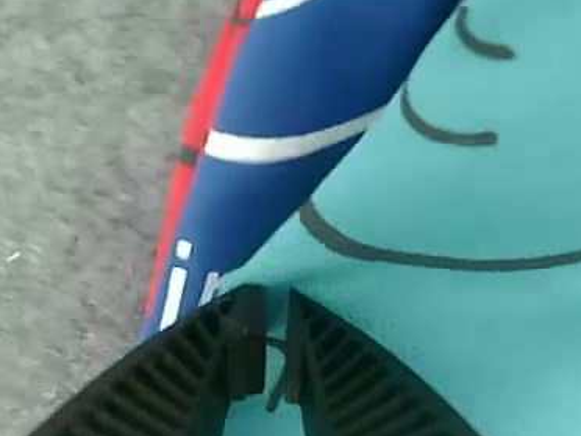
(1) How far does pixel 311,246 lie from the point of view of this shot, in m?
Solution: Looks like 0.125 metres.
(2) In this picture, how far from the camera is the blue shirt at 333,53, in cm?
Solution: The camera is 11.6 centimetres from the blue shirt at 333,53.
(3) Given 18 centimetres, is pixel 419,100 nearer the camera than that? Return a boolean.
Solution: true
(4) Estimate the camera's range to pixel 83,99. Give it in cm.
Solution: Somewhere near 14.7 centimetres.
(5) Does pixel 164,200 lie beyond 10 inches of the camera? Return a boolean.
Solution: false
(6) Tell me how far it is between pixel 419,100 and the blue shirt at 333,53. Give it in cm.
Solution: It comes to 1.6 centimetres.
